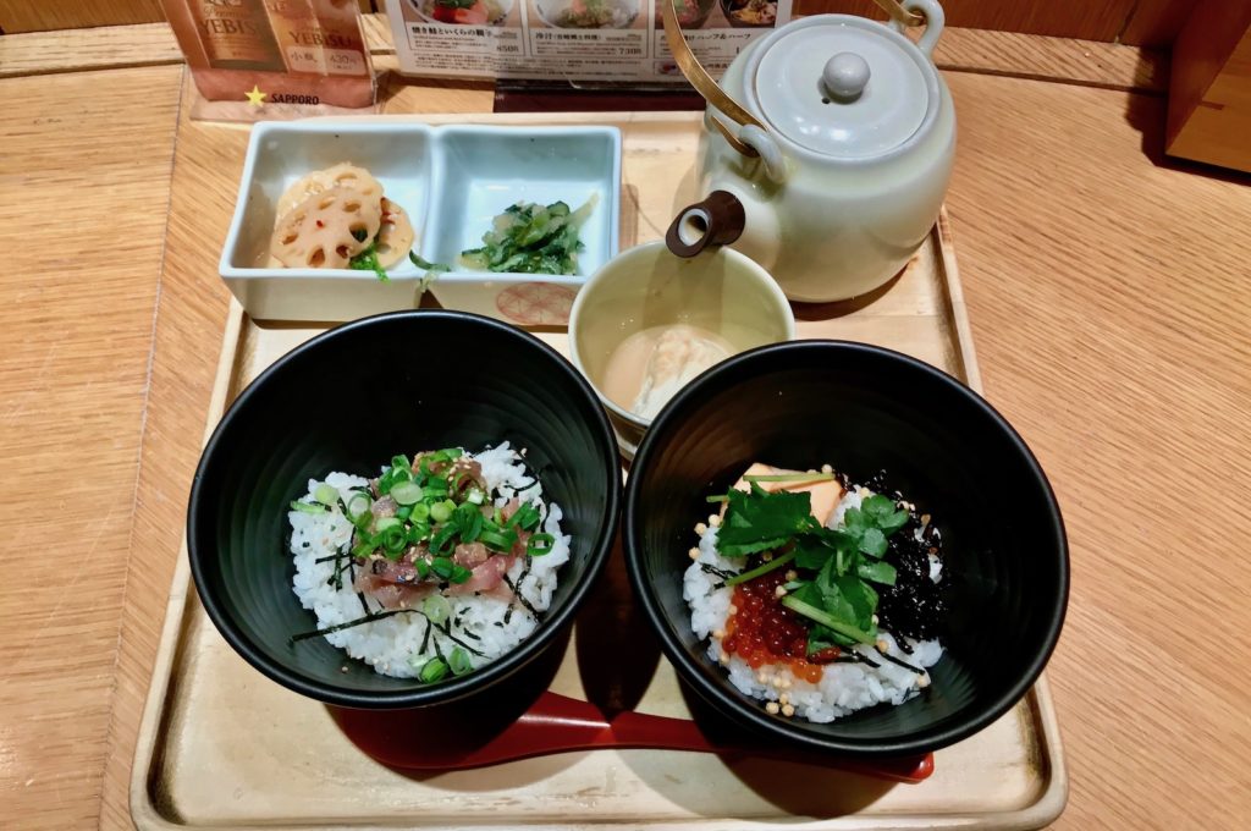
At its longest, the white rectangular divided dish at (433, 205) measures roughly 15.5 centimetres.
The white rectangular divided dish at (433, 205) is at a depth of 44.2 centimetres.
The width across the teapot lid at (843, 86) works out to 6.4 centimetres.
To fit around the small white cup at (672, 302), the fingers should spread 7.5 centimetres.
In the real scene, the teapot lid at (843, 86) and the piece of salmon at (811, 486) are separated by 13.3 centimetres, point to point.
